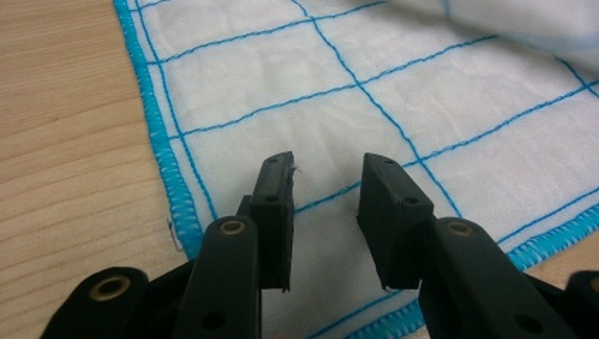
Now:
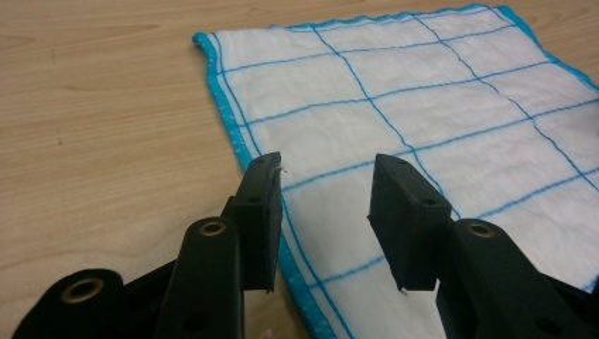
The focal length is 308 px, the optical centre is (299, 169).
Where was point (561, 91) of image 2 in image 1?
out of view
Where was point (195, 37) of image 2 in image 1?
out of view
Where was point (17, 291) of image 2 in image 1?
[117, 121]
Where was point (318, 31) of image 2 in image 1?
out of view
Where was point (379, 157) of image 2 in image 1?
on the gripper
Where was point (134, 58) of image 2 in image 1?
out of view
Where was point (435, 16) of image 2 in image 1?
out of view
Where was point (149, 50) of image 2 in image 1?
out of view
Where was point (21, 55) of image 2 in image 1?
out of view
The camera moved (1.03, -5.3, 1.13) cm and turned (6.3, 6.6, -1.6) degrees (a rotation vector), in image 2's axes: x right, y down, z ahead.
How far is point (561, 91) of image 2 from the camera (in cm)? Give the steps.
Same point in image 1: out of view, so can't triangulate
Depth by eye ≈ 22.7 cm
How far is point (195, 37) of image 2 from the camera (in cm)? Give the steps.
Same point in image 1: out of view, so can't triangulate
Depth by eye ≈ 20.3 cm
